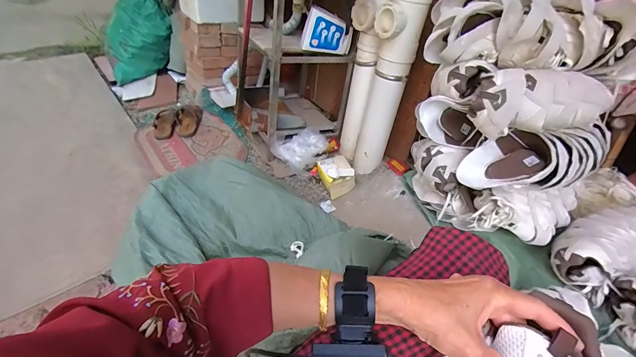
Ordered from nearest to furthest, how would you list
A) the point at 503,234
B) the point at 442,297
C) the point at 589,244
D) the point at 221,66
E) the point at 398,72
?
the point at 442,297
the point at 589,244
the point at 503,234
the point at 398,72
the point at 221,66

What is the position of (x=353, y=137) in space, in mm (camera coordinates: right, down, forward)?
(141, -163, 1261)

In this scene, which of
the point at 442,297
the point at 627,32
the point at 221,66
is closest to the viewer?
the point at 442,297

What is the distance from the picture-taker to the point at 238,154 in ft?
4.413

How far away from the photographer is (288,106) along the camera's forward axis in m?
1.478

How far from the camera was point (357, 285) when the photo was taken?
28.4cm

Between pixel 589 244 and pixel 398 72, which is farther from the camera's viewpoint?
pixel 398 72

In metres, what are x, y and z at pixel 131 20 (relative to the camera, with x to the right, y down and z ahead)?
(-0.963, -0.815, 1.625)

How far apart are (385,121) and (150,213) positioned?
80.4 centimetres

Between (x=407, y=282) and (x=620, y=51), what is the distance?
860mm

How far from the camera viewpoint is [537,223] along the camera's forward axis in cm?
80.2

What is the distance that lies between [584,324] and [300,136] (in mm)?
1057

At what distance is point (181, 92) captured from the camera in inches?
66.93

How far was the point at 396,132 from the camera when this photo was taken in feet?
3.864

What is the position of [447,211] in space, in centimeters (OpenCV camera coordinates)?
(38.6, 9.8, 94.0)

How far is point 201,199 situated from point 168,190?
3.69 inches

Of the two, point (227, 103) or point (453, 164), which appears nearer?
point (453, 164)

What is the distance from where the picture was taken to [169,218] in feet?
2.674

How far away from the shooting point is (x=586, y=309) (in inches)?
26.71

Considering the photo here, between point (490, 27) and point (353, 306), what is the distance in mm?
718

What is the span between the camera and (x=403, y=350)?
34.2 cm

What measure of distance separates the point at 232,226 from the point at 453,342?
2.204ft

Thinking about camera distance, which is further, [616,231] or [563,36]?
[616,231]
